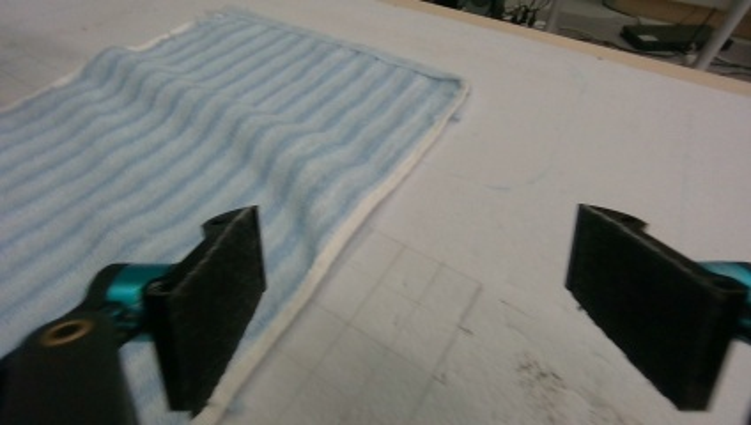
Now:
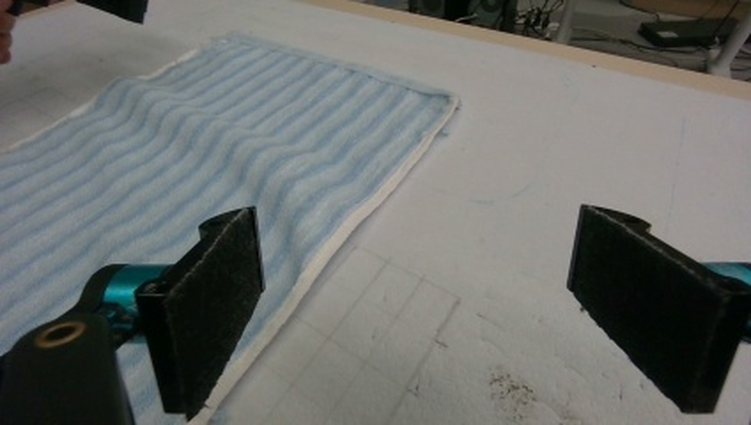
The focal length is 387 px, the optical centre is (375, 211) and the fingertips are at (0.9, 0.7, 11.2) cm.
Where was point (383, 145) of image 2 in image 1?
[395, 127]
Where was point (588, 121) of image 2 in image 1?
[598, 112]
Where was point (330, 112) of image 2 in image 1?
[337, 92]
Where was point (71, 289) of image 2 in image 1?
[63, 269]
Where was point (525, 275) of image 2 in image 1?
[546, 262]
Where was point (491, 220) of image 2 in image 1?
[508, 206]
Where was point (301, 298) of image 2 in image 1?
[318, 282]
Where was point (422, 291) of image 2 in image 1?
[442, 276]
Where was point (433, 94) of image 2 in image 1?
[442, 79]
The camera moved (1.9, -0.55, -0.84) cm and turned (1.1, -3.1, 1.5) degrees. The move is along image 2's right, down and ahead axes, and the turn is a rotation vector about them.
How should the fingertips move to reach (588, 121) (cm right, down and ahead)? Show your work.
Match in image 1: (598, 112)
Lens distortion: small
Without the rotation = (598, 112) rotated by (-1.1, 3.1, -1.5) degrees = (623, 110)
Parallax in x = 623 - 588 = 35 px
Pixels from centre = 623 - 375 = 248 px
Depth = (focal length · move right - pixels from centre · move ahead) / parallax = (387 · 1.9 - 248 · (-0.84)) / 35 = (735.3 - (-208.32)) / 35 = 943.62 / 35 = 27.0 cm
Right of the camera ≈ 15.1 cm
Down from the camera ≈ -6.4 cm
Offset = (right, down, depth) - fingertips = (15.1, -6.4, 27.0) - (0.9, 0.7, 11.2) = (14.2, -7.1, 15.8) cm
If I closed now, would that point be between the fingertips? no
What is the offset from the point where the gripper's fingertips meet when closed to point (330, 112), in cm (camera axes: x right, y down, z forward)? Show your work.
Match in image 1: (337, 92)
Lens distortion: small
Without the rotation = (337, 92) rotated by (-1.1, 3.1, -1.5) degrees = (355, 101)
Parallax in x = 355 - 330 = 25 px
Pixels from centre = 355 - 375 = -20 px
Depth = (focal length · move right - pixels from centre · move ahead) / parallax = (387 · 1.9 - (-20) · (-0.84)) / 25 = (735.3 - 16.8) / 25 = 718.5 / 25 = 28.7 cm
Right of the camera = (x - centre x) · depth / focal length = (330 - 375) · 28.7 / 387 = -3.3 cm
Down from the camera = (y - centre y) · depth / focal length = (112 - 211) · 28.7 / 387 = -7.3 cm
Offset = (right, down, depth) - fingertips = (-3.3, -7.3, 28.7) - (0.9, 0.7, 11.2) = (-4.2, -8.0, 17.5) cm
If I closed now, would that point be between the fingertips? no
